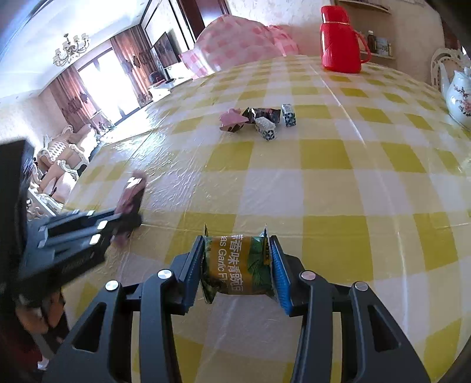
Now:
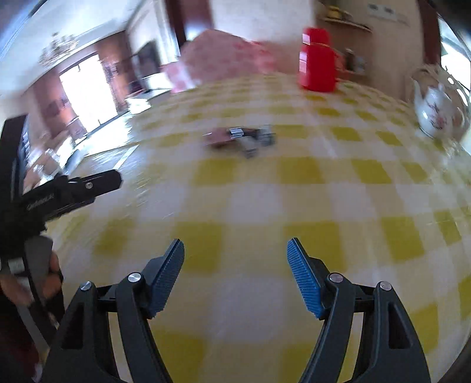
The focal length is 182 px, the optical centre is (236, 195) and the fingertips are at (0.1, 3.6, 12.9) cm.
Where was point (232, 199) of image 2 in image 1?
[249, 186]
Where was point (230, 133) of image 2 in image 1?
[248, 114]
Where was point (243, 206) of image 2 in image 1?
[260, 195]
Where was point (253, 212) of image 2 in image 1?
[271, 202]
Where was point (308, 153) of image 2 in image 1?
[333, 134]
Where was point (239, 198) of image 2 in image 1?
[256, 186]
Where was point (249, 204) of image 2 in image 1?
[266, 192]
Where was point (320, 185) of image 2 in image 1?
[346, 171]
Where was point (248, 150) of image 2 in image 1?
[267, 131]
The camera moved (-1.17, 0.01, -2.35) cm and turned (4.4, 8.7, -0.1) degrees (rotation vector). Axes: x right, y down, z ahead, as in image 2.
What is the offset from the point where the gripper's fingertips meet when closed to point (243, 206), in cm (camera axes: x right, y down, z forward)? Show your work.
Same point in image 1: (260, 195)
Lens distortion: small
With the camera's turn undone = (260, 195) rotated by (-4.4, -8.7, 0.1) degrees = (232, 209)
Parallax in x = 232 - 243 = -11 px
Pixels from centre = 232 - 236 = -4 px
Depth = (focal length * move right - pixels from centre * move ahead) / parallax = (182 * (-1.17) - (-4) * (-2.35)) / (-11) = (-212.94 - 9.4) / (-11) = -222.34 / (-11) = 20.2 cm
Right of the camera = (x - centre x) * depth / focal length = (243 - 236) * 20.2 / 182 = 0.8 cm
Down from the camera = (y - centre y) * depth / focal length = (206 - 195) * 20.2 / 182 = 1.2 cm
From the fingertips = (right, down, depth) - fingertips = (0.8, 1.2, 20.2) - (0.1, 3.6, 12.9) = (0.7, -2.4, 7.3) cm
Between the fingers? no
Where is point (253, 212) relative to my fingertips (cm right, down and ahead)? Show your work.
Same point in image 1: (271, 202)
Lens distortion: small
With the camera's turn undone = (271, 202) rotated by (-4.4, -8.7, 0.1) degrees = (243, 216)
Parallax in x = 243 - 253 = -10 px
Pixels from centre = 243 - 236 = 7 px
Depth = (focal length * move right - pixels from centre * move ahead) / parallax = (182 * (-1.17) - 7 * (-2.35)) / (-10) = (-212.94 - (-16.45)) / (-10) = -196.49 / (-10) = 19.6 cm
Right of the camera = (x - centre x) * depth / focal length = (253 - 236) * 19.6 / 182 = 1.8 cm
Down from the camera = (y - centre y) * depth / focal length = (212 - 195) * 19.6 / 182 = 1.8 cm
From the fingertips = (right, down, depth) - fingertips = (1.8, 1.8, 19.6) - (0.1, 3.6, 12.9) = (1.7, -1.8, 6.7) cm
Between the fingers? no
